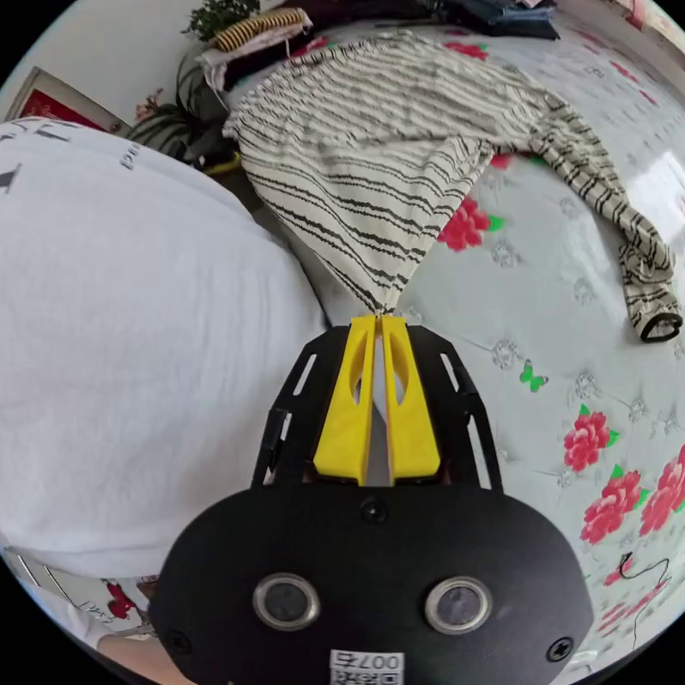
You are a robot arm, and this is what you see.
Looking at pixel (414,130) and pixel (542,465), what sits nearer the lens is pixel (542,465).
